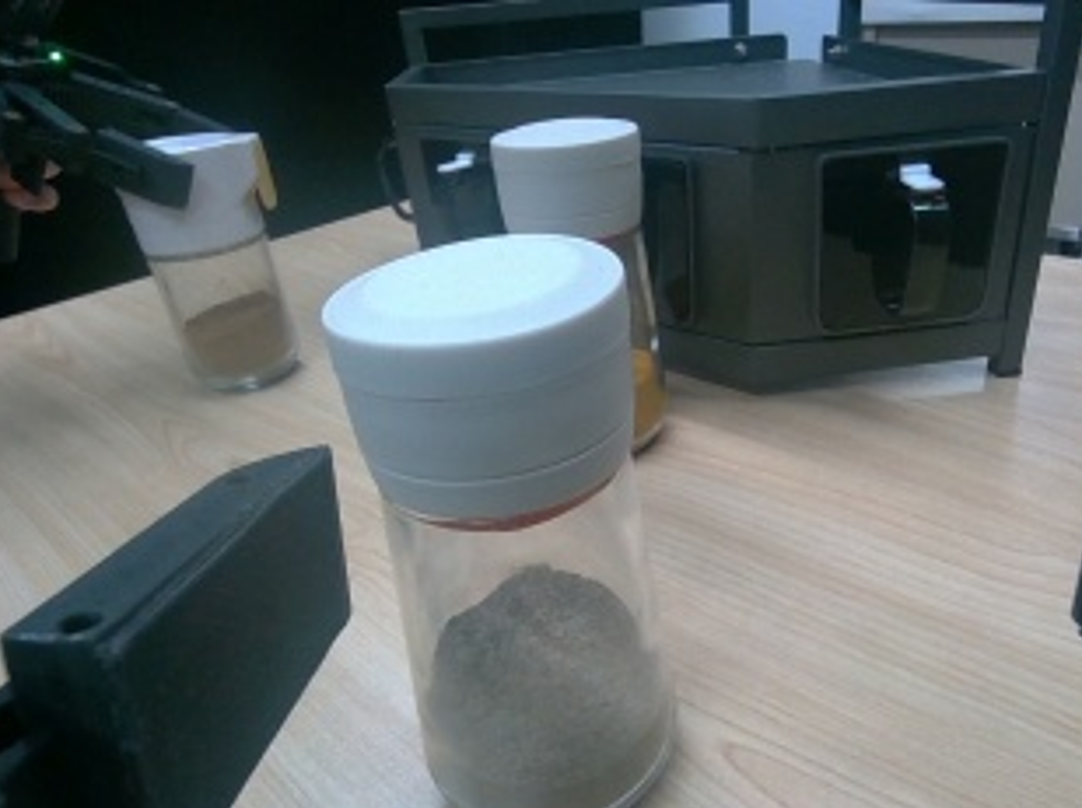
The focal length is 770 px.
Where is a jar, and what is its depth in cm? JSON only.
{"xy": [477, 337], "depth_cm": 13.0}
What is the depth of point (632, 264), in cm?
31.6
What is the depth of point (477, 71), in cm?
53.5
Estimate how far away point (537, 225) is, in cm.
29.9
